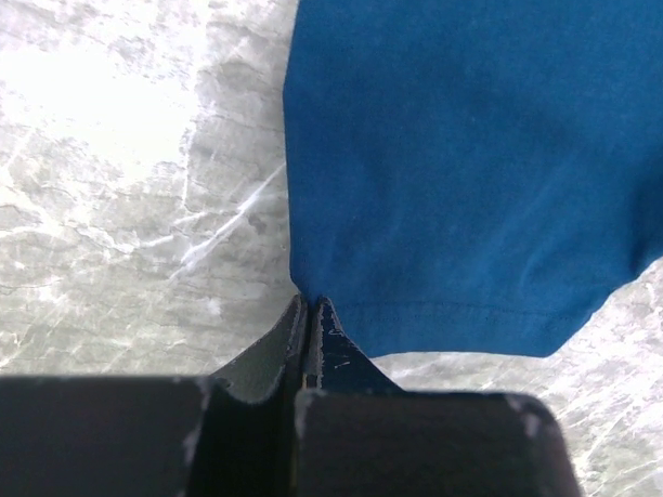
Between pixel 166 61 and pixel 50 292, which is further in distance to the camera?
pixel 50 292

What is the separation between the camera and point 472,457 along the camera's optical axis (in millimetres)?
30

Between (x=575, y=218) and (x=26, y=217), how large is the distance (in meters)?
0.212

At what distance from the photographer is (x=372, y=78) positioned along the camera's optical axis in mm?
140

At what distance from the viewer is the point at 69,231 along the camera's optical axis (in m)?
0.145

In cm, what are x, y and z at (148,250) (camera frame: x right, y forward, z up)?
(-6.7, 15.4, -0.1)

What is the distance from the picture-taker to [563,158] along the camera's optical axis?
0.546ft

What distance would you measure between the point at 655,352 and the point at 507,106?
18.4 cm

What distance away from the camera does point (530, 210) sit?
0.576 ft

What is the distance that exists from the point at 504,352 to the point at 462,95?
0.130 m

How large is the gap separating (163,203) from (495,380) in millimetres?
186

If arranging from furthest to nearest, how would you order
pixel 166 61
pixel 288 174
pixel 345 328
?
pixel 345 328 > pixel 288 174 > pixel 166 61

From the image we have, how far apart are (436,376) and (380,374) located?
0.479ft

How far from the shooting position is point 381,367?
0.668 ft

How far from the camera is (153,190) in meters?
0.144

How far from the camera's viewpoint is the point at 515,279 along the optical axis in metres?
0.193

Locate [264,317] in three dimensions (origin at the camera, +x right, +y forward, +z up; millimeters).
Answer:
(-28, 177, -29)

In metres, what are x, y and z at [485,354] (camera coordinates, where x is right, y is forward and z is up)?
(0.078, 0.212, -0.054)

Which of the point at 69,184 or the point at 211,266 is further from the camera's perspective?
the point at 211,266

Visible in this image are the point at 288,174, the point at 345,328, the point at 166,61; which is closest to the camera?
the point at 166,61

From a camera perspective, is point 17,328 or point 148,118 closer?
point 148,118

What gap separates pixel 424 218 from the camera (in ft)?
0.553
